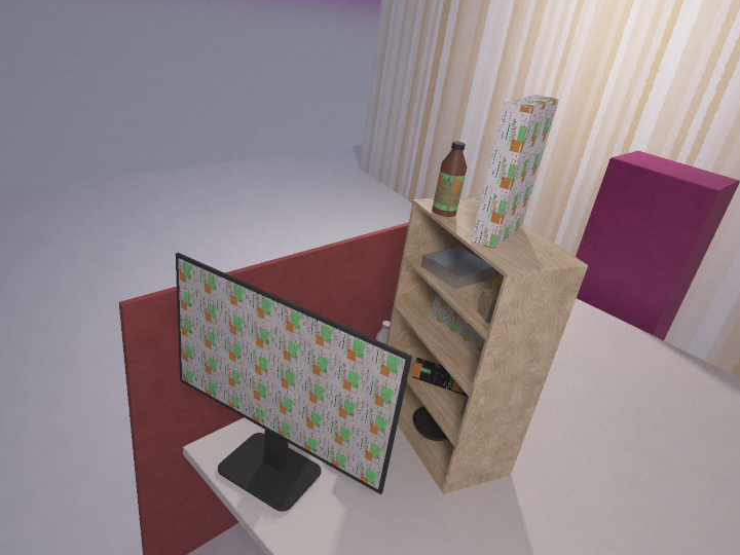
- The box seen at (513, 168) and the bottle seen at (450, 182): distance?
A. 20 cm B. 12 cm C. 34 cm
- A. 20 cm
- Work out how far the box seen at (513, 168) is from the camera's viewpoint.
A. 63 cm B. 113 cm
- B. 113 cm
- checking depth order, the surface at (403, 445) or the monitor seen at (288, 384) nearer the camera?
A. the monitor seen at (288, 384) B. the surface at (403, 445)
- A. the monitor seen at (288, 384)
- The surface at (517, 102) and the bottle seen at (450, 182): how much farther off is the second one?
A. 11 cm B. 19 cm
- B. 19 cm
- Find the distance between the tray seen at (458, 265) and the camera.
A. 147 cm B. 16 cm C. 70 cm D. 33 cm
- A. 147 cm
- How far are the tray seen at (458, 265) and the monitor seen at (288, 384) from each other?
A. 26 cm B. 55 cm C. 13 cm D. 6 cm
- B. 55 cm
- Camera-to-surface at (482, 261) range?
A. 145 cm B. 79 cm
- A. 145 cm
